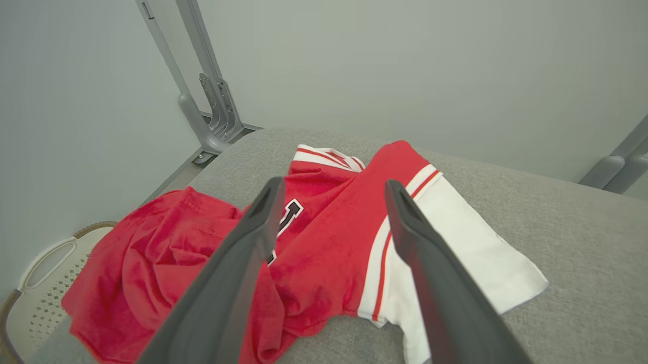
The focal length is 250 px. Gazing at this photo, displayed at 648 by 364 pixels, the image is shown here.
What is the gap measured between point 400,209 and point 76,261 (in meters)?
0.690

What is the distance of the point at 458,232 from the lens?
18.1 cm

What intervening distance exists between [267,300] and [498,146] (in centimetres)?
58.3

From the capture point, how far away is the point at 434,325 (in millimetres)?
61

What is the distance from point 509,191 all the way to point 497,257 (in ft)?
0.272

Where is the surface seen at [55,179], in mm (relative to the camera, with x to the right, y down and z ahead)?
(-506, 12, 437)

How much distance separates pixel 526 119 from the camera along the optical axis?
46.7 cm

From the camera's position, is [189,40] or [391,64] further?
[189,40]

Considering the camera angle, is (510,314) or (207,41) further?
(207,41)

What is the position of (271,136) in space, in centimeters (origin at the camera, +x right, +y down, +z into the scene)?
(-6.4, -4.5, 30.0)

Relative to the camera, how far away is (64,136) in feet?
1.428

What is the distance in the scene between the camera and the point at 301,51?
543 millimetres

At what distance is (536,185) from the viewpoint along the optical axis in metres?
0.226

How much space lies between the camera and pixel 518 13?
36.1 cm

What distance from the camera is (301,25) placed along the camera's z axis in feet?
1.640

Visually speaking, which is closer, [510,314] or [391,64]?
[510,314]

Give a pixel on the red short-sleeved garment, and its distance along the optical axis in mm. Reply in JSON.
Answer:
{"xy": [324, 238], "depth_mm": 158}

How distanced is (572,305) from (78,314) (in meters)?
0.322
